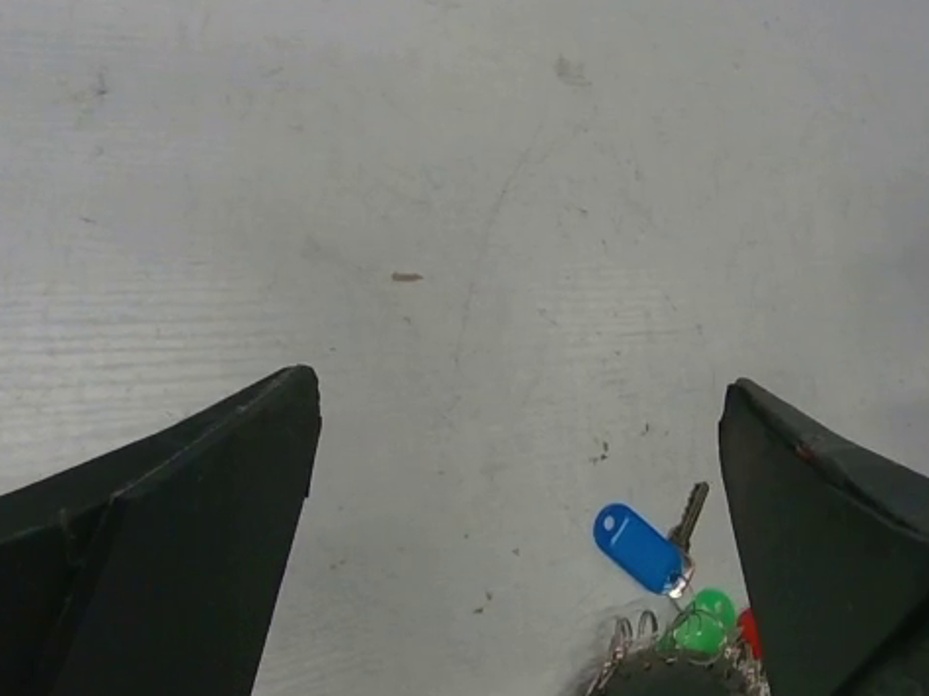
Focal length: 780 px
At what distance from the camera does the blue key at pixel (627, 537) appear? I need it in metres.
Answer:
0.329 m
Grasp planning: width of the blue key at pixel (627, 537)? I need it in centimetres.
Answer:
2.2 cm
